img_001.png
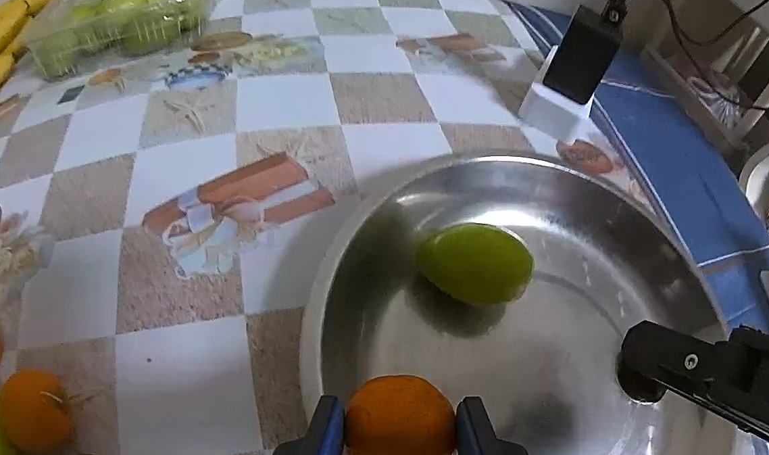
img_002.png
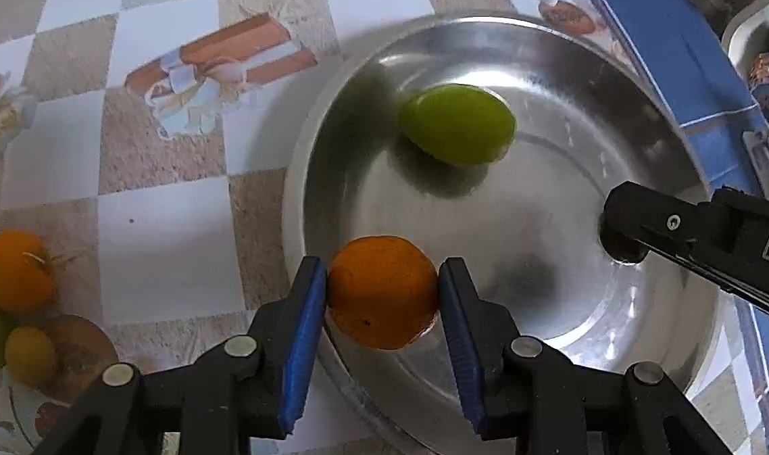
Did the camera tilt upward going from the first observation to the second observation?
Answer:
no
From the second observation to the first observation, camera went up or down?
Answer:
up
